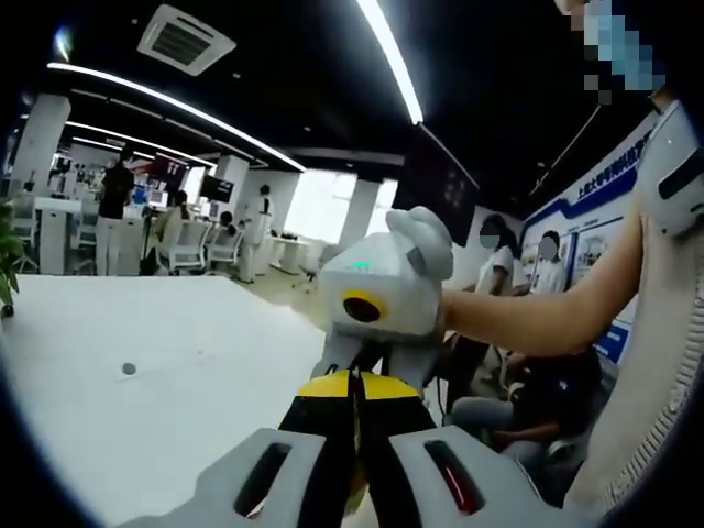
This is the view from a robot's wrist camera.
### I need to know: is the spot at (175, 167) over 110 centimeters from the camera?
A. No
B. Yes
B. Yes

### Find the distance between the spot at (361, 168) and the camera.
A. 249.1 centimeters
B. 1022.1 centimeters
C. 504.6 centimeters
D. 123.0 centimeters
C. 504.6 centimeters

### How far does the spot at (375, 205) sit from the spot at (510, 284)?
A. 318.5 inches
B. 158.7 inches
B. 158.7 inches

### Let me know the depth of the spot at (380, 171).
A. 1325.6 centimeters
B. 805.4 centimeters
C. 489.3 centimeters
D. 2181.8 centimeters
C. 489.3 centimeters

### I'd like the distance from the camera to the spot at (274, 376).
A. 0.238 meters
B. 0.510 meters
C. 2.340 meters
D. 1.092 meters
B. 0.510 meters

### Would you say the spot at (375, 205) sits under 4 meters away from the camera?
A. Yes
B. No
B. No

